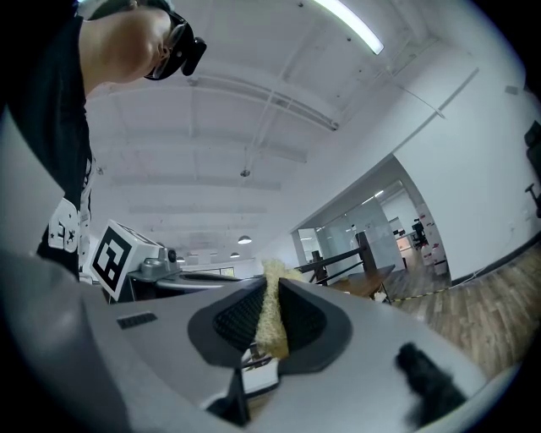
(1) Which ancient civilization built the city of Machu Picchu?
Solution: The Inca civilization
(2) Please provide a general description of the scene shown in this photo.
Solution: The photo is a wide-angle view of a spacious indoor room with white walls, a high white ceiling and wood-look flooring. A person in dark clothing stands at the left near a white box bearing a black square marker. In the foreground, a pale yellowish, rough-textured object is positioned between dark gripper fingers.
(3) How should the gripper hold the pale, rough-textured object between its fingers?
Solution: It should hold the object with gentle, even pressure to avoid crushing or tearing it.
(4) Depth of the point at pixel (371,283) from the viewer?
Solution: 2.6 ft
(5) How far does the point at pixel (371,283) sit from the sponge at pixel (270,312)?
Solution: 3.6 ft
